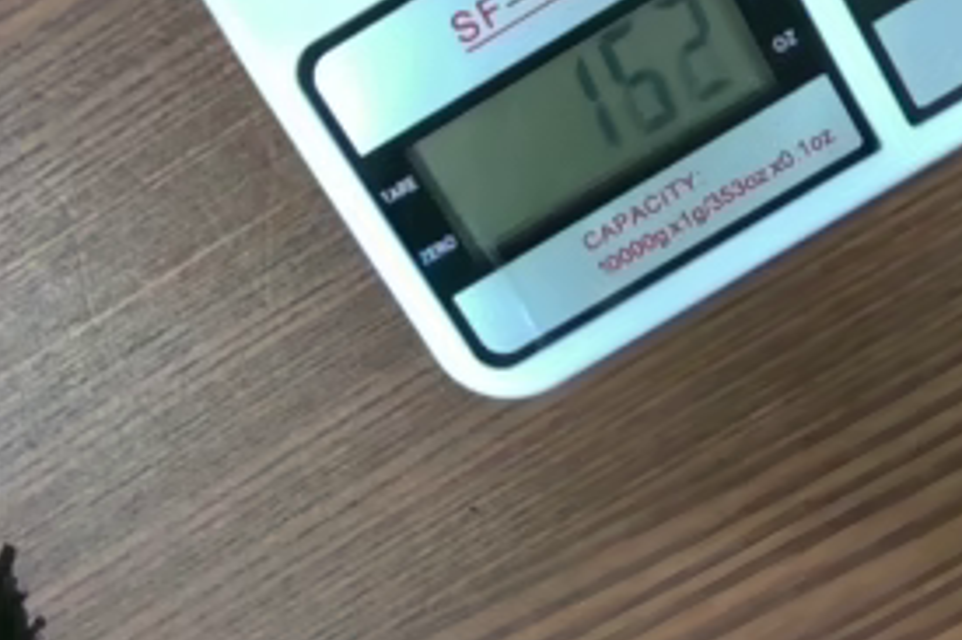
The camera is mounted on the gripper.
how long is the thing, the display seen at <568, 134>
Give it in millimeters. 51 mm
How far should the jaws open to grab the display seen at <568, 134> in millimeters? 21 mm
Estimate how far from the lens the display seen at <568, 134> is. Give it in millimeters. 165 mm
